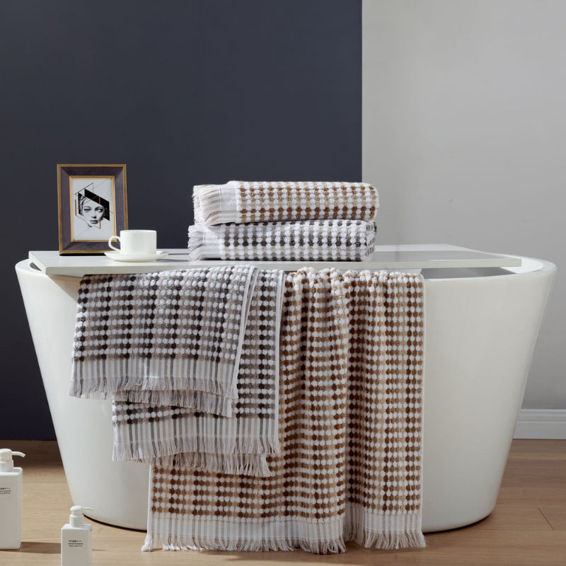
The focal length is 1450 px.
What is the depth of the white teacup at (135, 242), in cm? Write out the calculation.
Opposite edges: (108, 241), (156, 241)
Real span ~ 10.0 cm
Span in pixels = 156 - 108 = 48 px
Distance from the camera = focal length * real span / span in pixels = 1450 * 10.0 / 48 = 302.1 cm
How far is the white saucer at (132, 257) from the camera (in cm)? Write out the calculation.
Opposite edges: (105, 255), (168, 254)
Real span ~ 13.1 cm
Span in pixels = sqrt((168 - 105)**2 + (255 - 254)**2) = 63 px
Distance from the camera = focal length * real span / span in pixels = 1450 * 13.1 / 63 = 301.5 cm
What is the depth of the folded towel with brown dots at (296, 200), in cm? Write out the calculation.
Opposite edges: (193, 203), (377, 198)
Real span ~ 38.1 cm
Span in pixels = sqrt((377 - 193)**2 + (203 - 198)**2) = 184 px
Distance from the camera = focal length * real span / span in pixels = 1450 * 38.1 / 184 = 300.2 cm
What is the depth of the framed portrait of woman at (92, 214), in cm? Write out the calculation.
Opposite edges: (92, 164), (92, 254)
Real span ~ 19.8 cm
Span in pixels = 254 - 164 = 90 px
Distance from the camera = focal length * real span / span in pixels = 1450 * 19.8 / 90 = 319.0 cm
